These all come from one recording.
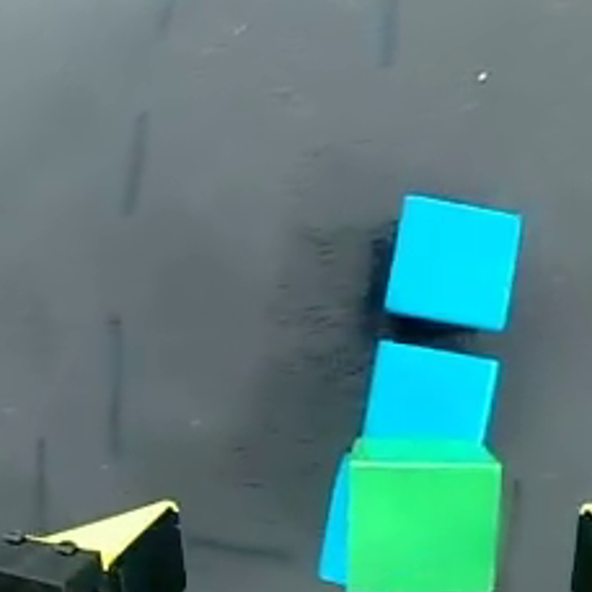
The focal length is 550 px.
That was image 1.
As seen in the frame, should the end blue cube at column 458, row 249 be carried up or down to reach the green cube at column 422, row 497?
down

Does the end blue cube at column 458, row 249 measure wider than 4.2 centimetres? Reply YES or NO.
NO

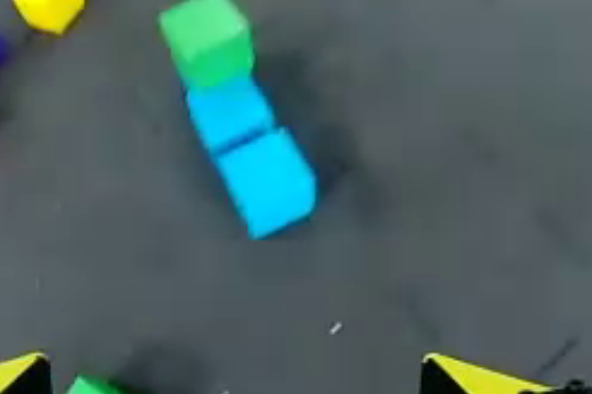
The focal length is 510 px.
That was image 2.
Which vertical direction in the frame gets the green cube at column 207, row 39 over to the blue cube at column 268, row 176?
down

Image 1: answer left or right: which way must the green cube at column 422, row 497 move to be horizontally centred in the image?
left

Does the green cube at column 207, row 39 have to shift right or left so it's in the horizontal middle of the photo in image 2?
right

